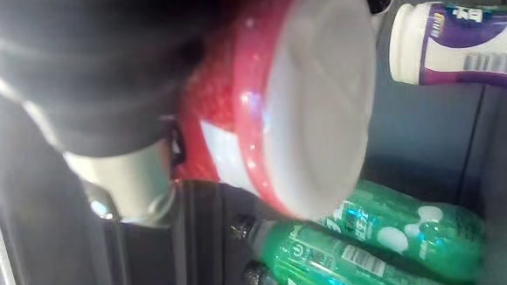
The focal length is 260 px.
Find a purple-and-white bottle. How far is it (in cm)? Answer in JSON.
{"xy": [476, 51], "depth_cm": 16.6}
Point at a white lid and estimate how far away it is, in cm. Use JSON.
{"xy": [297, 91], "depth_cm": 6.5}
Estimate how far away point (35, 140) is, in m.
0.283
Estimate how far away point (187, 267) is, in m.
0.464
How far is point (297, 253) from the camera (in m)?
0.253
